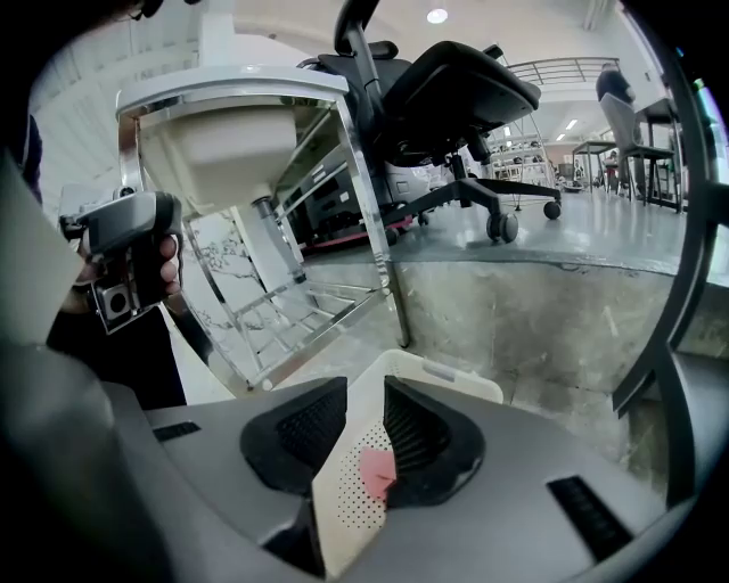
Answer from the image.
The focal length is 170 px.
Input: Report the depth value at the spot at x=436, y=313. (in centimeters) Leave out the unit.
Output: 42.5
Input: So how far away from us is the spot at x=490, y=244 in this picture in centimeters? Leave out the unit.
Output: 31.0
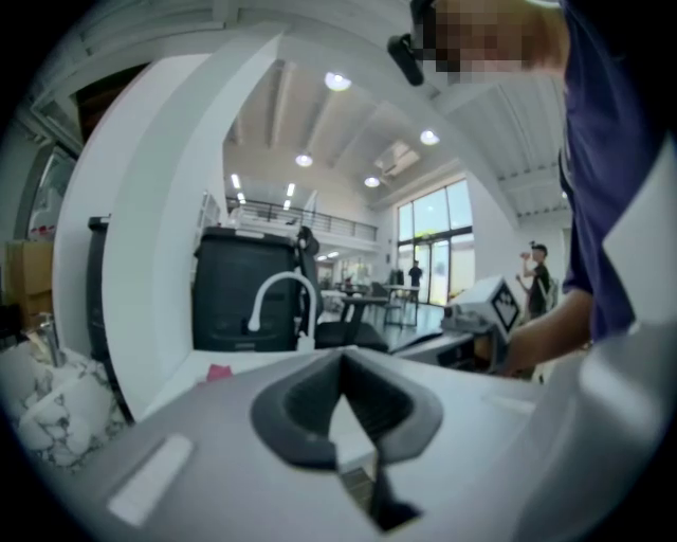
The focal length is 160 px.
Input: Report the depth value at the spot at x=398, y=173. (in centimeters) Leave out the unit.
Output: 558.4
Input: So how far away from us is the spot at x=201, y=216 in this picture in centimeters? Leave out the unit.
Output: 156.6
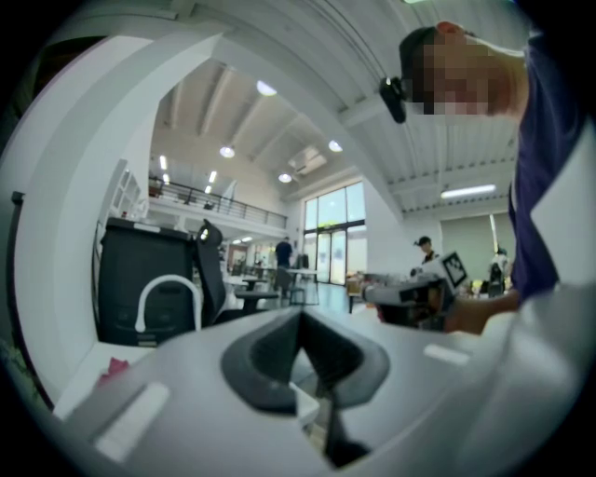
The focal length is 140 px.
Input: Report the depth value at the spot at x=277, y=252. (in centimeters) Leave out the unit.
Output: 347.4
Input: So how far away from us is the spot at x=279, y=117 in this picture in centimeters? Leave out the unit.
Output: 403.4
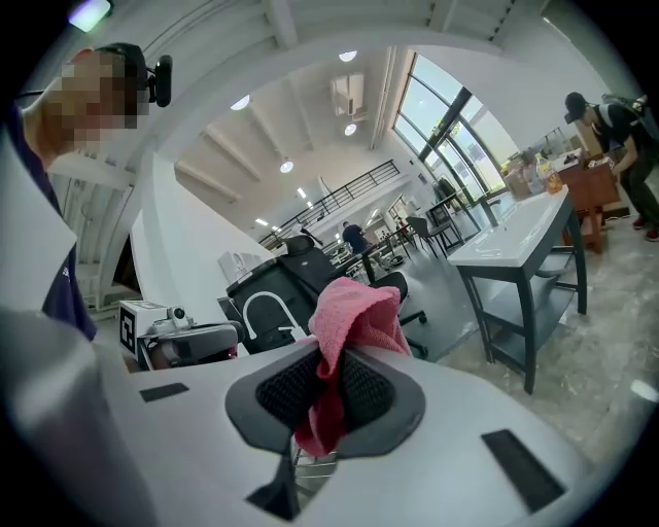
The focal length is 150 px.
Input: Report the depth value at the spot at x=307, y=255. (in centimeters) Leave out the unit.
Output: 122.8
Input: So how far away from us is the spot at x=310, y=135 in this picture in centimeters? Leave out the unit.
Output: 484.5
